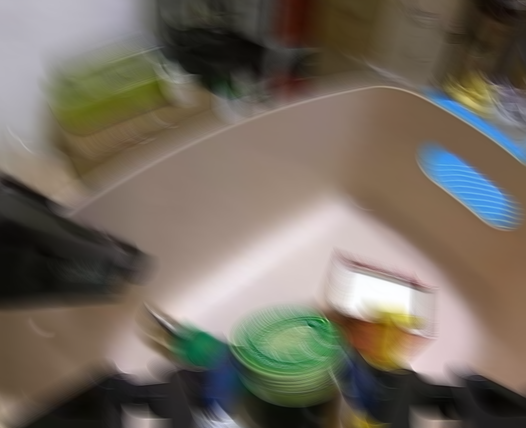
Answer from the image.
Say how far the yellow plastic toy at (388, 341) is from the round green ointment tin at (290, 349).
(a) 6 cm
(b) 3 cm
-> a
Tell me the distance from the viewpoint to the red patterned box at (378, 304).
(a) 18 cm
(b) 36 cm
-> a
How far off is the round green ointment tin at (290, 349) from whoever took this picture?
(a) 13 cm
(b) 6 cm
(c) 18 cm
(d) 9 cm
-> a
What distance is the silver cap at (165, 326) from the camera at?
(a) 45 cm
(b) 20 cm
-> b
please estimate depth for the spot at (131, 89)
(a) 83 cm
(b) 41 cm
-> a
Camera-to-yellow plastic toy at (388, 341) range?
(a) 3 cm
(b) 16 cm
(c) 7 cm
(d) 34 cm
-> b
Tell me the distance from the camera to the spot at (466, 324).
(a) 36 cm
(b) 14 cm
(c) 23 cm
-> c
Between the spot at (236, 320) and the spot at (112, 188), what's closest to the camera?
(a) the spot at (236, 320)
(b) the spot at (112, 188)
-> b
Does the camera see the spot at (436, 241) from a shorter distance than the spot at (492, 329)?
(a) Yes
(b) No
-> b
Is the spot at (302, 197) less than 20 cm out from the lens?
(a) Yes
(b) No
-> b
